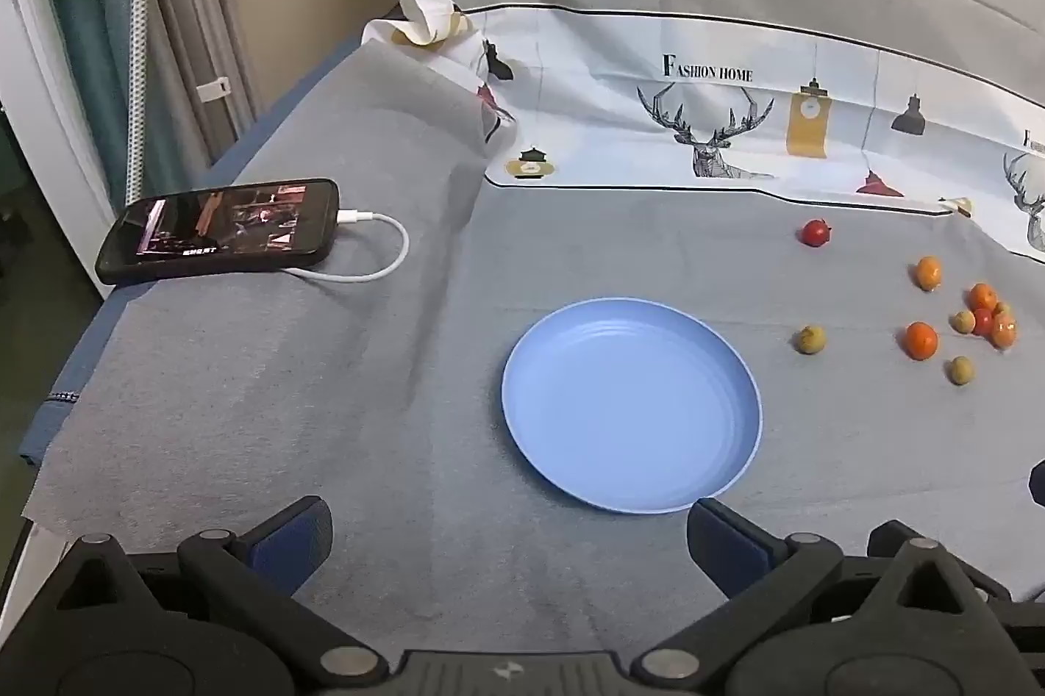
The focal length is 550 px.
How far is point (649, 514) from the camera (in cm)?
33.9
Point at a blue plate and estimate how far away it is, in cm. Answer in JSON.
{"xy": [632, 407], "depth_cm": 41.0}
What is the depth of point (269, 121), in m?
0.407
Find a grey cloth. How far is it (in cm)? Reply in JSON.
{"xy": [240, 394], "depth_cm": 25.0}
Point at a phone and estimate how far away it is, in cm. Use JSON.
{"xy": [277, 225], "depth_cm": 30.2}
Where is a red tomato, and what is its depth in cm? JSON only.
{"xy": [816, 231], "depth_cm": 53.0}
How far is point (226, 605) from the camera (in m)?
0.070
